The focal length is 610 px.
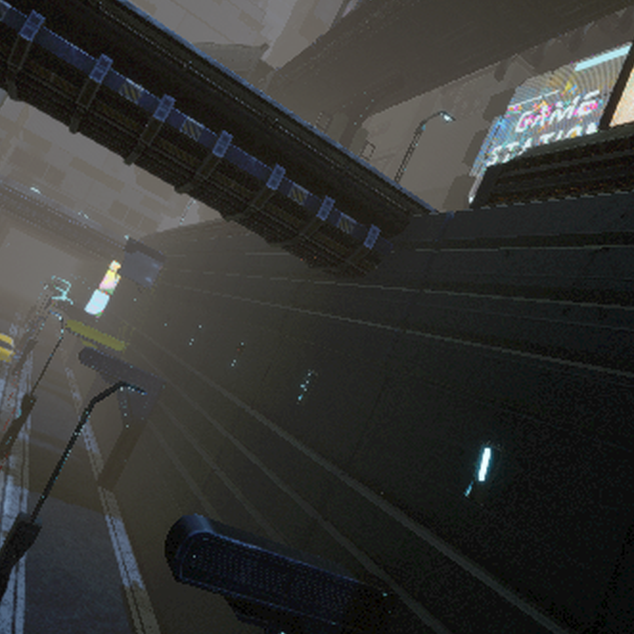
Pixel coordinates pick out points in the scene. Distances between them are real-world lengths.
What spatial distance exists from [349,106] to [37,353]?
115 feet

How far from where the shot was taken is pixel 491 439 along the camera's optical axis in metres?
9.68

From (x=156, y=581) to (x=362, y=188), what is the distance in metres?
12.7

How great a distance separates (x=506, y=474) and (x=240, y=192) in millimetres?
7815

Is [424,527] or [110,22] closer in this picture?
[424,527]

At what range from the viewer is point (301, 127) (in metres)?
12.9

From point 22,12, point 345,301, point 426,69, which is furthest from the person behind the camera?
point 426,69

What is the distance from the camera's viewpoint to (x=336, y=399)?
14121mm

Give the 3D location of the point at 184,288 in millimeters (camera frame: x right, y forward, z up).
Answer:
(-6679, 30839, 1551)

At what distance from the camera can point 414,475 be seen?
425 inches

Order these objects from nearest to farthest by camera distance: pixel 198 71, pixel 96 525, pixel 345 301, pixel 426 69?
pixel 198 71, pixel 345 301, pixel 96 525, pixel 426 69

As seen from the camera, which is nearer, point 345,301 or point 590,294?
point 590,294

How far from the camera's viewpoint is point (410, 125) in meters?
54.4

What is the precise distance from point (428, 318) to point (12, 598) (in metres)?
11.4

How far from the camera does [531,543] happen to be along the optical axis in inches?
327

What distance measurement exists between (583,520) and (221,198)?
966 centimetres

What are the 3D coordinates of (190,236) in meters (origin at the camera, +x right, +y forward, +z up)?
(-7.99, 38.40, 5.20)

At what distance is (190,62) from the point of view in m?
12.0

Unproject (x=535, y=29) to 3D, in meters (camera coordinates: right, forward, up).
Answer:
(8.40, 23.17, 11.11)

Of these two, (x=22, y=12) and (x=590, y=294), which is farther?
(x=22, y=12)

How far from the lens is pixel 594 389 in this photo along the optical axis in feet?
27.0

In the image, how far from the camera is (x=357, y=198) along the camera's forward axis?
45.2 feet

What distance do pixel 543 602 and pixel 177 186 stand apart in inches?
445
